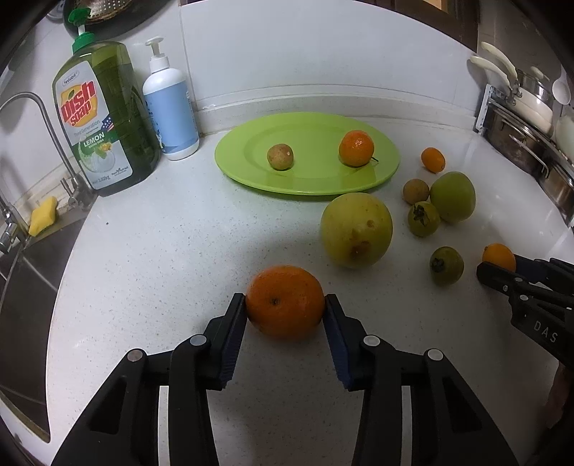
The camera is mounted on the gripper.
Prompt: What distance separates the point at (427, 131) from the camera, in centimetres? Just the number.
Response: 33.7

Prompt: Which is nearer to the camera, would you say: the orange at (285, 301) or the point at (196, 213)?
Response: orange at (285, 301)

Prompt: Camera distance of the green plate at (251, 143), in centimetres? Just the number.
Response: 26.2

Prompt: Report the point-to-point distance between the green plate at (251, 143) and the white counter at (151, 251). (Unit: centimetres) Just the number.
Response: 18.0

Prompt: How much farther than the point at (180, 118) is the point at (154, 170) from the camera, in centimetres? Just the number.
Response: 3.6

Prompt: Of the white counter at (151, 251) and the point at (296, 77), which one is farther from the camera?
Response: point at (296, 77)

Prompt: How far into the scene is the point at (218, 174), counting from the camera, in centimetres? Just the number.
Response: 23.8

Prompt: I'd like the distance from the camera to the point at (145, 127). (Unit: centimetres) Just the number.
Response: 23.1

